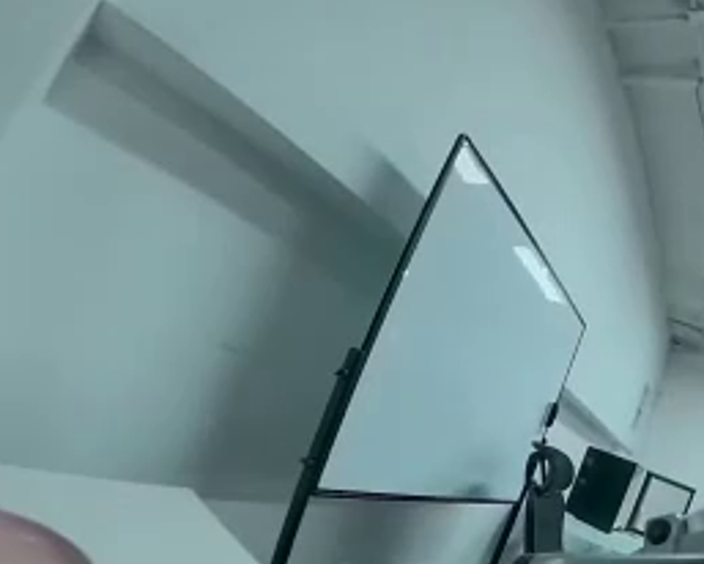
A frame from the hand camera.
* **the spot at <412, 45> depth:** 111.3 cm
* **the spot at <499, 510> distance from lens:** 204.5 cm
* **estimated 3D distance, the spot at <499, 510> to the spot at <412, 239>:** 190.0 cm
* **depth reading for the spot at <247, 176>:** 104.6 cm
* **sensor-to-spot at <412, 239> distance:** 98.2 cm
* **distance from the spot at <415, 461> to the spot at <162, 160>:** 94.2 cm
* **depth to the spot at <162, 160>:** 92.3 cm
